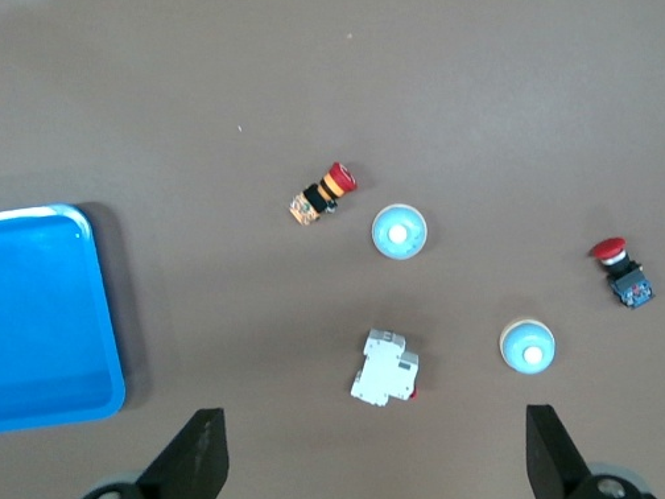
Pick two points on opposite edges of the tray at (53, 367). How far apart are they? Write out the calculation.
True span ≈ 25.8 cm
Edge pixels: (29, 209), (56, 422)
Apparent span = sqrt((56 - 29)^2 + (422 - 209)^2) = 215 px
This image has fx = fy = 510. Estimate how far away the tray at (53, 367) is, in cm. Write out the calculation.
Depth = focal length * true span / apparent span = 510 * 25.8 / 215 = 61.2 cm
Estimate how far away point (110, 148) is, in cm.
60.6
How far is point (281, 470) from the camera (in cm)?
64.5
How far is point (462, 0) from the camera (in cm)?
57.2
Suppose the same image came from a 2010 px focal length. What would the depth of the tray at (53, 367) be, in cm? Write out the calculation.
Depth = focal length * true span / apparent span = 2010 * 25.8 / 215 = 241.2 cm
